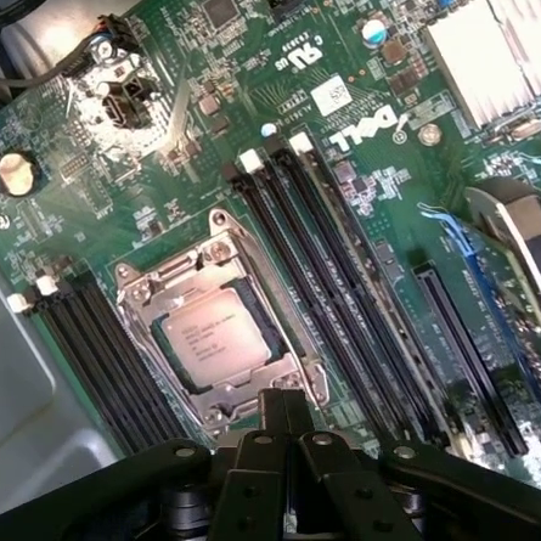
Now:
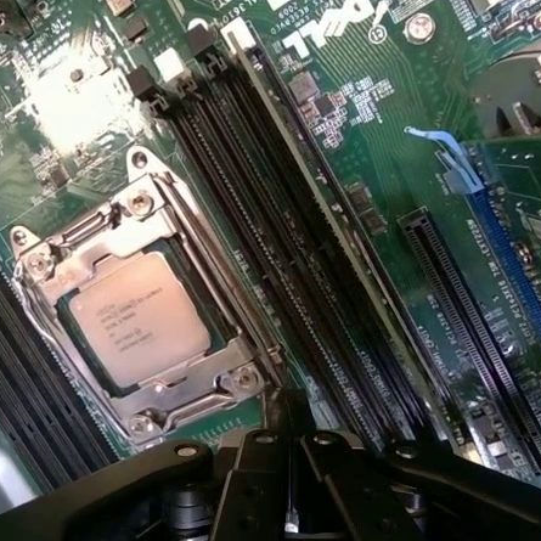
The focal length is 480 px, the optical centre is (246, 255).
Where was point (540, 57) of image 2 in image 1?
[497, 204]
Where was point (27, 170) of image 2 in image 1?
[130, 222]
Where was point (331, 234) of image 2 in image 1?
[362, 278]
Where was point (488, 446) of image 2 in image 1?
[477, 436]
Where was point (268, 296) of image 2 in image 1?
[313, 321]
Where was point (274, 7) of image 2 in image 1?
[323, 114]
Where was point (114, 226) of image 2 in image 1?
[199, 268]
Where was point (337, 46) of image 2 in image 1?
[370, 144]
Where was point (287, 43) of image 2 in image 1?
[333, 140]
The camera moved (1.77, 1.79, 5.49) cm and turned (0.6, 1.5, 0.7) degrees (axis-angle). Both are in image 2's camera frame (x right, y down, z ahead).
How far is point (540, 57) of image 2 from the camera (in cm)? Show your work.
Match in image 1: (497, 204)
Lens distortion: small
Corrected for the turn = (497, 204) rotated by (-0.6, -1.5, -0.7) degrees = (480, 207)
Shift in y = 207 − 57 = 150 px
Pixels from centre = 207 − 255 = -48 px
Depth = (focal length × move down − pixels from centre × move ahead) ÷ shift = (480 × 1.79 − (-48) × 5.49) ÷ 150 = (859.2 − (-263.52)) ÷ 150 = 1122.72 ÷ 150 = 7.5 cm
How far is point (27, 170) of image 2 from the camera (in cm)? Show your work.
Match in image 1: (130, 222)
Lens distortion: small
Corrected for the turn = (130, 222) rotated by (-0.6, -1.5, -0.7) degrees = (116, 228)
Shift in x = 116 − 27 = 89 px
Pixels from centre = 116 − 246 = -130 px
Depth = (focal length × move right − pixels from centre × move ahead) ÷ shift = (480 × 1.77 − (-130) × 5.49) ÷ 89 = (849.6 − (-713.7)) ÷ 89 = 1563.3 ÷ 89 = 17.6 cm
